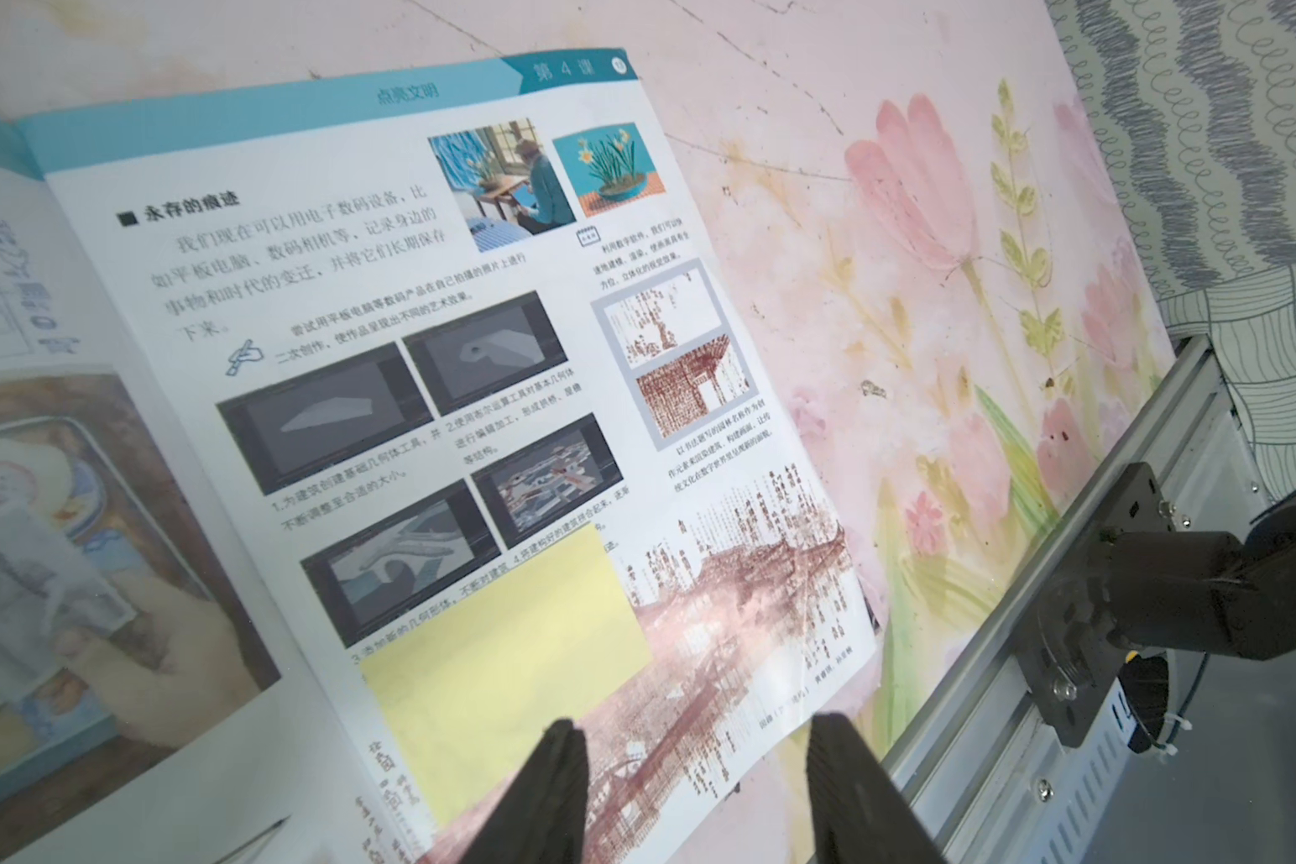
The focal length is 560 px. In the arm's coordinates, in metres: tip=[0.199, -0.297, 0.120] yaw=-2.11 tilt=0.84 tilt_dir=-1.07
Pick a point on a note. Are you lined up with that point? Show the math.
Note: at (506, 661)
Going straight down, the gripper lands at: (548, 668)
Gap right in the image ≈ -0.012 m
Gap up in the image ≈ 0.003 m
Image right, in the arm's axes = (cos(yaw), sin(yaw)) = (cos(-2.11), sin(-2.11)) = (-0.513, -0.858)
Image up, in the arm's axes = (-sin(yaw), cos(yaw)) = (0.858, -0.513)
Move = gap right · image right + gap up · image up = -0.012 · (-0.513, -0.858) + 0.003 · (0.858, -0.513) = (0.009, 0.009) m
Target = tip + move = (0.199, -0.297) + (0.009, 0.009) = (0.208, -0.288) m
Length of the move = √(0.009² + 0.009²) = 0.013 m
Lined up (within 0.02 m)? 0.013 < 0.02, so yes
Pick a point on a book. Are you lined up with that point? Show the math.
Book: at (393, 305)
Going straight down, the gripper lands at: (548, 668)
Gap right in the image ≈ -0.054 m
Gap up in the image ≈ 0.102 m
Image right, in the arm's axes = (cos(yaw), sin(yaw)) = (cos(-2.11), sin(-2.11)) = (-0.513, -0.858)
Image up, in the arm's axes = (-sin(yaw), cos(yaw)) = (0.858, -0.513)
Move = gap right · image right + gap up · image up = -0.054 · (-0.513, -0.858) + 0.102 · (0.858, -0.513) = (0.115, -0.006) m
Target = tip + move = (0.199, -0.297) + (0.115, -0.006) = (0.314, -0.303) m
Length of the move = √(0.115² + (-0.006)²) = 0.115 m
Lined up (within 0.02 m)? 0.115 ≥ 0.02, so no
